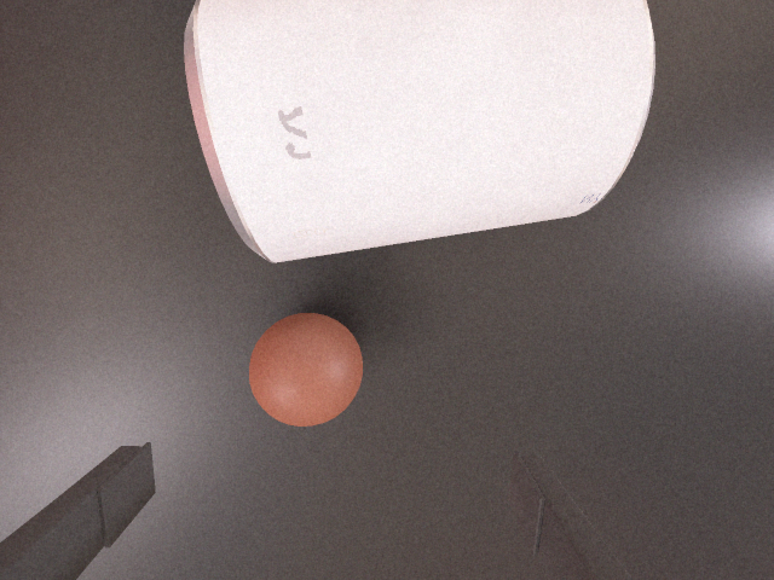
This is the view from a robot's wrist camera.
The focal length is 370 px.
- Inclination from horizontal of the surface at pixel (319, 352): 38°
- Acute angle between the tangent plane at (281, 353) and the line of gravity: 52°
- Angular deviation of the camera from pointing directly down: 10°
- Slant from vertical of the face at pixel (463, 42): 79°
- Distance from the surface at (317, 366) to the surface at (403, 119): 8.0 cm
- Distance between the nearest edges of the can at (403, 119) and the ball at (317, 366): 2.3 cm
